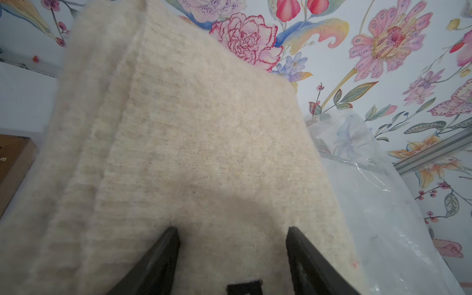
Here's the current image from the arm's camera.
What up/down adjustment of the end effector, in its own frame, centers it on the cream blanket at <179, 143> (millimeters)? Count up as positive. 41
Would the gripper still be short of the cream blanket at <179, 143> after advancing 60 mm in the direction it points? No
If I wanted my jaws lined up with the cream blanket at <179, 143>, how far would I slide sideways (millimeters)? Count right as positive. -34
